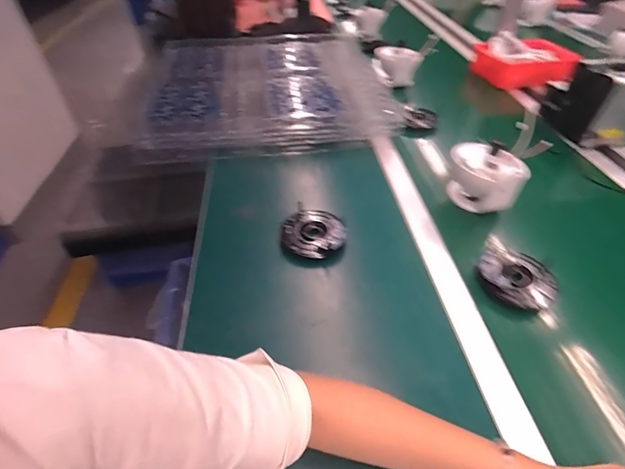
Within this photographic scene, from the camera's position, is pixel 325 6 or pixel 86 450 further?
pixel 325 6

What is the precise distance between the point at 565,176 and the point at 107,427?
101.0 centimetres

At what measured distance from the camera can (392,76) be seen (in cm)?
99.5

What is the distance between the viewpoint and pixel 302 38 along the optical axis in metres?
1.098

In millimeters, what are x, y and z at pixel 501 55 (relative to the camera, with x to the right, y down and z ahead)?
(577, -545, 1051)

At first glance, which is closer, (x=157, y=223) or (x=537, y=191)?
(x=537, y=191)

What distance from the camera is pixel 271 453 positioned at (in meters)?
0.233

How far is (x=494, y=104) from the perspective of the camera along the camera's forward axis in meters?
1.128

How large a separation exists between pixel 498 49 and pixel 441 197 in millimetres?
699

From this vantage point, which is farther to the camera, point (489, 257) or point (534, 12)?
point (534, 12)

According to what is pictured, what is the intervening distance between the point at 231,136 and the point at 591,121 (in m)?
0.758

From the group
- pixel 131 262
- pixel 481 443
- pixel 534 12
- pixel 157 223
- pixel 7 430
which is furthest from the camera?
pixel 534 12

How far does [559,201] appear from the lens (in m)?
0.873

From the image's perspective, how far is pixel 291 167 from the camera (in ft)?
2.381

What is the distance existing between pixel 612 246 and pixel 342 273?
76.2cm

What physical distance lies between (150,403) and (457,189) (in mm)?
622

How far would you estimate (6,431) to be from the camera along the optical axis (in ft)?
0.411

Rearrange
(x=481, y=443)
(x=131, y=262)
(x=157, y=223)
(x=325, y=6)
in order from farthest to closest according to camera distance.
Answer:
(x=325, y=6)
(x=131, y=262)
(x=157, y=223)
(x=481, y=443)

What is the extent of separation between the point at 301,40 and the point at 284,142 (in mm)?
565

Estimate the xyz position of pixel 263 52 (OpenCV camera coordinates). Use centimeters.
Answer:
(-15.8, -58.1, 110.3)

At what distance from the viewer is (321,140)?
737 millimetres

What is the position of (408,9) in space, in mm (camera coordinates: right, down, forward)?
(376, -881, 1347)

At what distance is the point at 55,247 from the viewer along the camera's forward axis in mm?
1098
